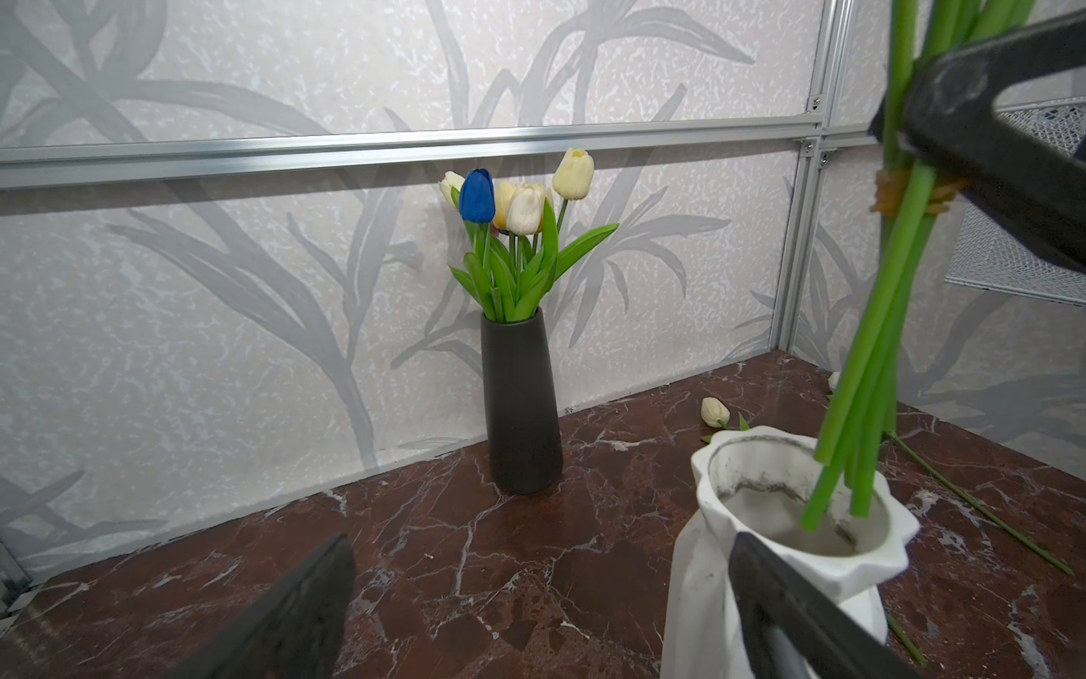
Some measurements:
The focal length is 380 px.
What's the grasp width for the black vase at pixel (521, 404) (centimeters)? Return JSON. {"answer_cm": 8.5}
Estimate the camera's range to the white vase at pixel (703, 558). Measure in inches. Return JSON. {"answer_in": 6.1}
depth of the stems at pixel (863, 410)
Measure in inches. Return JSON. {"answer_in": 4.4}
